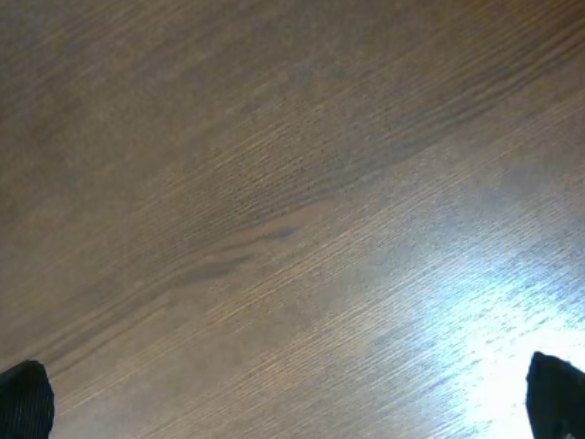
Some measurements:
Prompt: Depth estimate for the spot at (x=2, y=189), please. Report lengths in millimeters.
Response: About 311 millimeters.

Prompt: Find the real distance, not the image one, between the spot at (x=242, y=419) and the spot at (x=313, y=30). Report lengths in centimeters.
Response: Estimated: 28.0 centimeters.

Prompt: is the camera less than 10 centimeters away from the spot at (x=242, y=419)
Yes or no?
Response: No.

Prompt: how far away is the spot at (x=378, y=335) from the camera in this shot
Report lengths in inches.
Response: Looks like 13.1 inches.

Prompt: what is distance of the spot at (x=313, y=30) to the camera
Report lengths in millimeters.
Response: Depth: 319 millimeters.

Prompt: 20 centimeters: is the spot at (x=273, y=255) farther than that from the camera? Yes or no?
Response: Yes.

